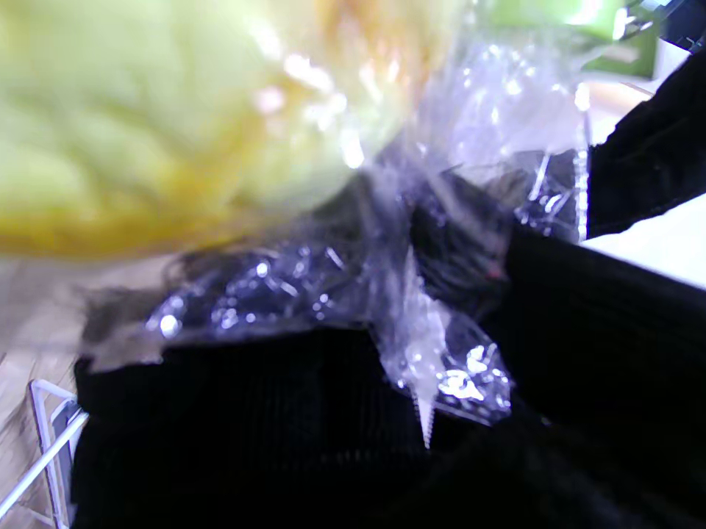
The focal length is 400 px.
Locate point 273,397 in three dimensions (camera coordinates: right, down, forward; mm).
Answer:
(-15, 25, 76)

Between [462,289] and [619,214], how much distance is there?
104 mm

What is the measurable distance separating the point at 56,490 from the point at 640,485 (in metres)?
0.339

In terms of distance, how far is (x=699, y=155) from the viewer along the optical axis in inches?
5.55

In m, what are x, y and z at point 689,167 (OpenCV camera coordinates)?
(0.116, -0.034, 0.143)

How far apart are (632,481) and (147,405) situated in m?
0.080

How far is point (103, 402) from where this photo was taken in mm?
74

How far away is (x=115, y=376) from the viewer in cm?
7.5

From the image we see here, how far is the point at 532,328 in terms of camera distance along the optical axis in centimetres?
7.7

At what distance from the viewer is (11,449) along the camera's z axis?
0.613ft

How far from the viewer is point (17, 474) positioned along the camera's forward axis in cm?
20.5

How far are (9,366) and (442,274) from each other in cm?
17.8

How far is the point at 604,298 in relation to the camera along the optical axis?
70 millimetres

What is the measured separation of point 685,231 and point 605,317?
882mm

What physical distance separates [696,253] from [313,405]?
89.6 cm

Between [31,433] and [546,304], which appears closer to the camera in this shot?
[546,304]

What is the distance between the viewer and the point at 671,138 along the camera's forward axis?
145mm

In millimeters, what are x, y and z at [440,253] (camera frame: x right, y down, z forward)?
(20, -3, 92)

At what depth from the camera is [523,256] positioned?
0.080 metres
